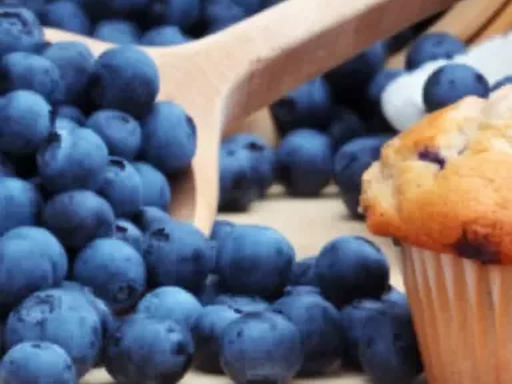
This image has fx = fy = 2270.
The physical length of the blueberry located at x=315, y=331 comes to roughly 17 millimeters.
